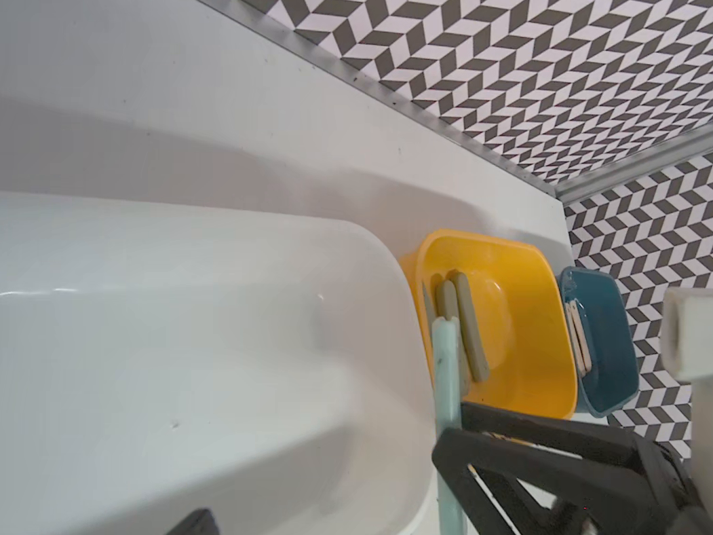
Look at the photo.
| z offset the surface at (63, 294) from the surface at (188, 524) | 14 cm |
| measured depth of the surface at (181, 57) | 30 cm |
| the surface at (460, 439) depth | 19 cm |
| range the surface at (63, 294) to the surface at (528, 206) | 57 cm |
